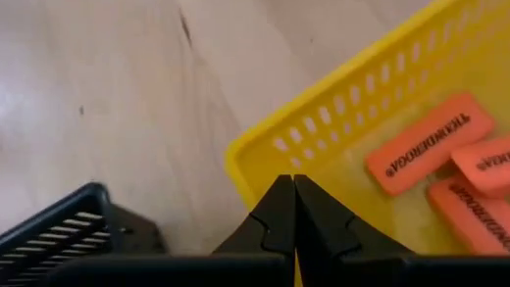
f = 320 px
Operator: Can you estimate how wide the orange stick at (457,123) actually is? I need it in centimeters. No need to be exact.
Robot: 2 cm
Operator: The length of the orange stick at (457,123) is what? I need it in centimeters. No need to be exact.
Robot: 5 cm
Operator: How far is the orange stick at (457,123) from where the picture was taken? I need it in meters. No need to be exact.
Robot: 0.14 m
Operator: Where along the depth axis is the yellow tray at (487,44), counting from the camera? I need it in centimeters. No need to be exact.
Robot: 14 cm
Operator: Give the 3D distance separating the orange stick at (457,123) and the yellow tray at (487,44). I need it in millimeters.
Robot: 41 mm
